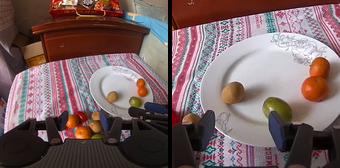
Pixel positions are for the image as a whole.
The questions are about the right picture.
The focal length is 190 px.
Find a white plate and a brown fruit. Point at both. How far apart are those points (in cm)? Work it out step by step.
White plate: at (258, 62), depth: about 29.9 cm
Brown fruit: at (233, 92), depth: about 23.5 cm
Offset across the image: about 5.5 cm
Depth offset = 29.9 - 23.5 = 6.4 cm
Straight-line distance = sqrt(offset across the image^2 + depth offset^2) = sqrt(5.5^2 + 6.4^2) = 8.4 cm
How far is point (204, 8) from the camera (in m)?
0.40
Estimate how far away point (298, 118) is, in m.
0.21
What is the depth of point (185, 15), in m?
0.42
